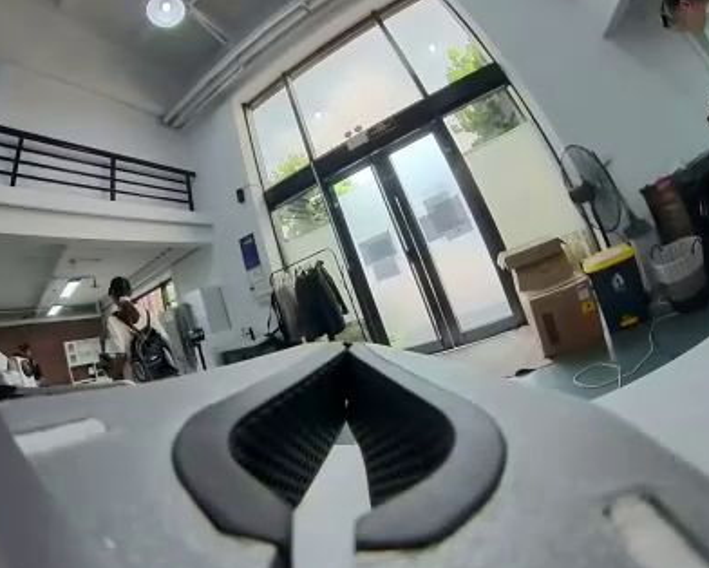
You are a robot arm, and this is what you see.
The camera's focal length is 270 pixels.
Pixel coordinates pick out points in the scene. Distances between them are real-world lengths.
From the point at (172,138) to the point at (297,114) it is 8 ft.
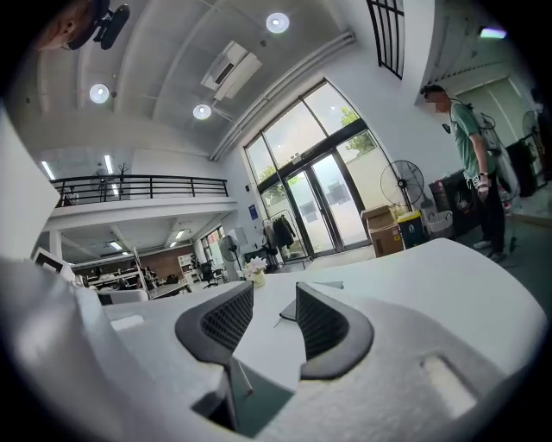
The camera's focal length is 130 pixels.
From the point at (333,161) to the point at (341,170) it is 1 ft.
